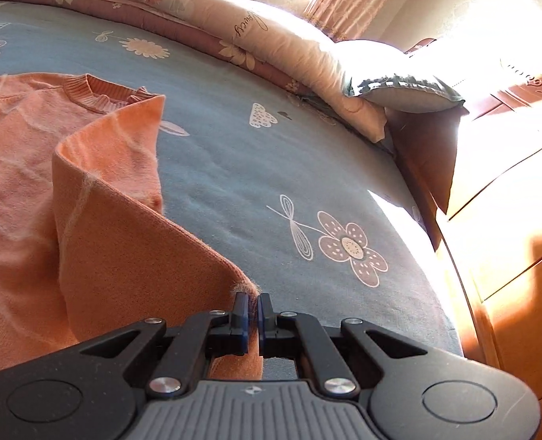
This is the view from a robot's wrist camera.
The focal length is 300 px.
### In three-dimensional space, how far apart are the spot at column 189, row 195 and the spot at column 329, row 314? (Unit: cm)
24.7cm

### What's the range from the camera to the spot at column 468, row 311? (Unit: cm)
52.5cm

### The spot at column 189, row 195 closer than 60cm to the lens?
yes

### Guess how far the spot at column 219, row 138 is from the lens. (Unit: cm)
52.0cm

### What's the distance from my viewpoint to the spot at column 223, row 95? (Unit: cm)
65.9cm

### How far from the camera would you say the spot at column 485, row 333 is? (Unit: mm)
454mm

